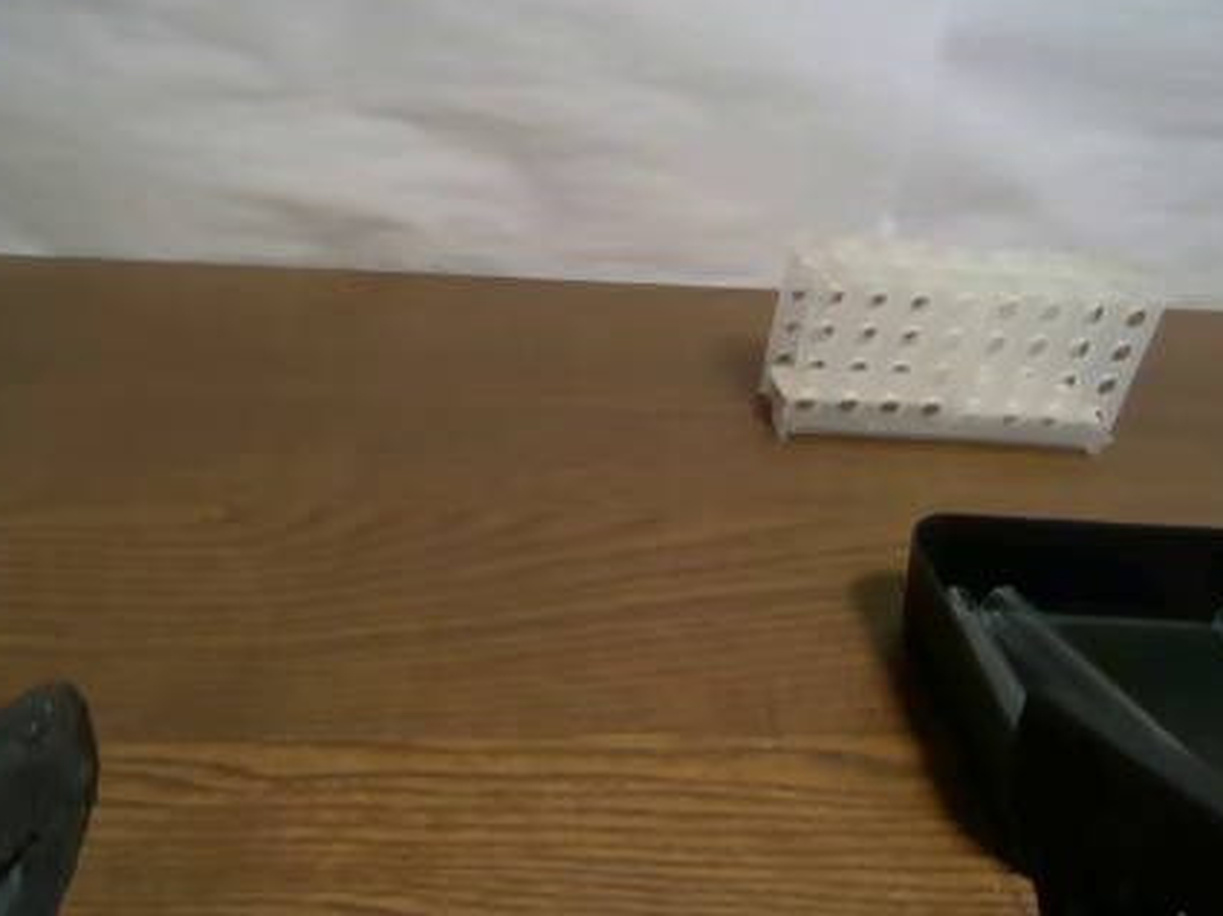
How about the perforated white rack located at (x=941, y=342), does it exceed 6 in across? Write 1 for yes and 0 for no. 0
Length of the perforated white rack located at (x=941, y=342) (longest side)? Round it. My estimate is 19 cm.
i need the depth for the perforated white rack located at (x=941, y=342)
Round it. I'd estimate 47 cm.
